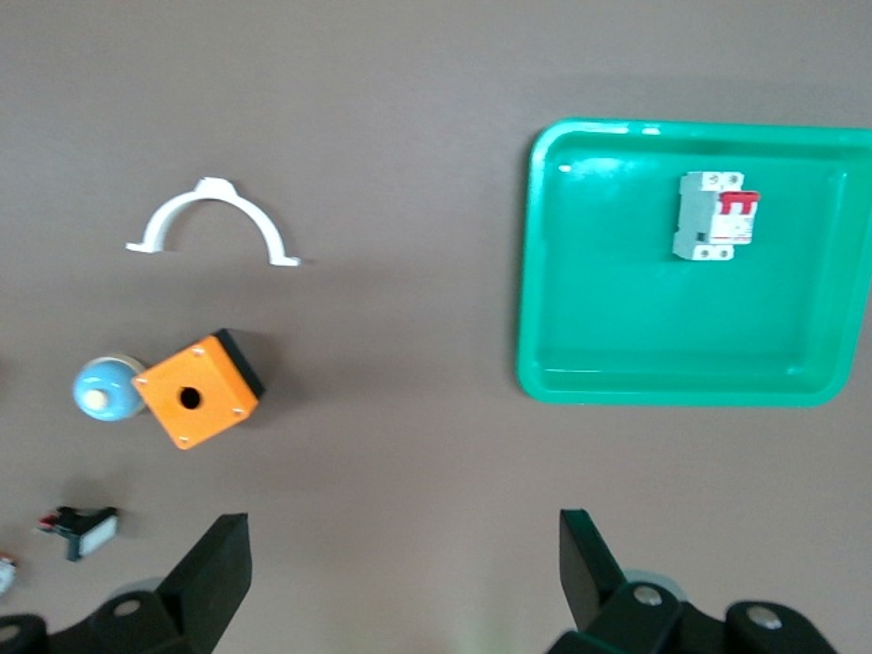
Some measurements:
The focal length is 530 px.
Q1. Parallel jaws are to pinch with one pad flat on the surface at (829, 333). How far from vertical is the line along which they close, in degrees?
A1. 63

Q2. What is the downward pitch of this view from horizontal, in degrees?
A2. 76

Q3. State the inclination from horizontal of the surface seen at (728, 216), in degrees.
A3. 5

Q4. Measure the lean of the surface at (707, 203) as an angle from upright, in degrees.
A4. 1

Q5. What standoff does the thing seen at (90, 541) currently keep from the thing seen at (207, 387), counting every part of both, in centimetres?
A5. 15

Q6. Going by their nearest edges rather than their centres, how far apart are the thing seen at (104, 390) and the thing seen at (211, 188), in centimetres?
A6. 10

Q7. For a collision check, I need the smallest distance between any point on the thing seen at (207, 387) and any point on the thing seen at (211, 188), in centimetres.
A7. 7

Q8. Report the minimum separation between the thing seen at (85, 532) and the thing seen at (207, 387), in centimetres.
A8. 15

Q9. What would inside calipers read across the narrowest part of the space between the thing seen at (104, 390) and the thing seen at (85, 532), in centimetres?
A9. 12

